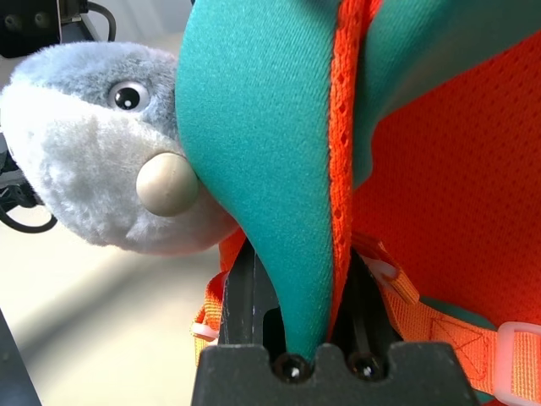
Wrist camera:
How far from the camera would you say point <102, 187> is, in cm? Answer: Its depth is about 10.2 cm.
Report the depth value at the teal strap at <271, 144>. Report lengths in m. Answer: The camera is 0.071 m from the teal strap at <271, 144>.
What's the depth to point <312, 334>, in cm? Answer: About 7.6 cm.
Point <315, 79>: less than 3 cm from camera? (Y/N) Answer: N
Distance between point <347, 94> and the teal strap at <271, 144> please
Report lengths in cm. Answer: The distance is about 1.8 cm.
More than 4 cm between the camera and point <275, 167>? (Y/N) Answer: Y
